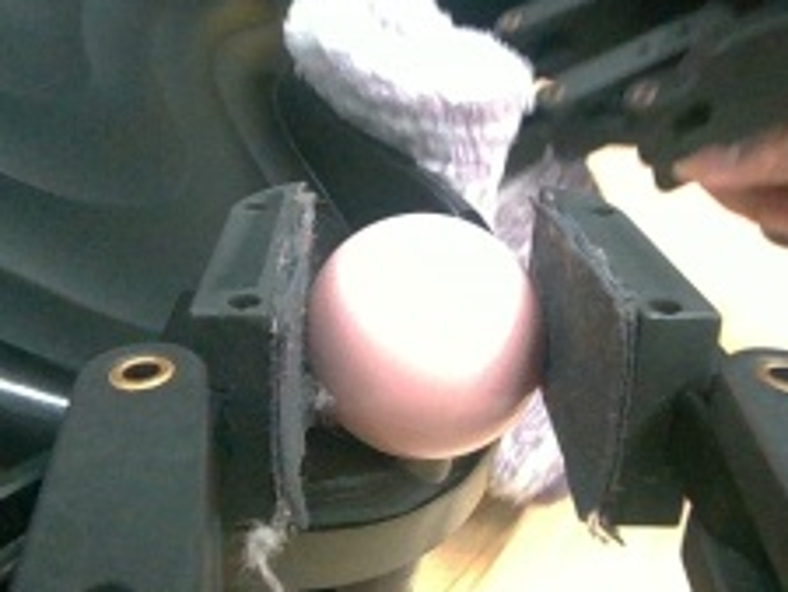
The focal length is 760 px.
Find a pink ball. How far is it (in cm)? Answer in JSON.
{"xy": [425, 310], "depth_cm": 9.3}
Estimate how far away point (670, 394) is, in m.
0.073
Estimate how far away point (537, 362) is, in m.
0.095
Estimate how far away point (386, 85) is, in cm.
18.4
